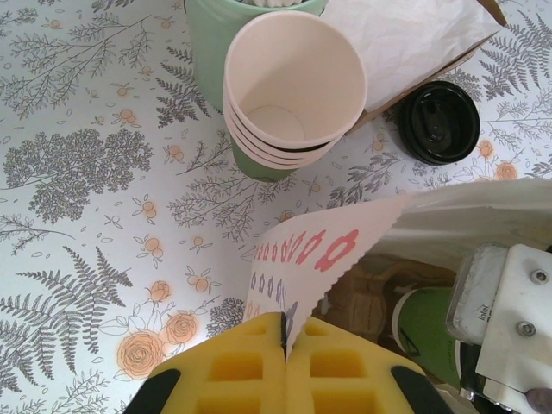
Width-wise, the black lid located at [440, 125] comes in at 3.6in.
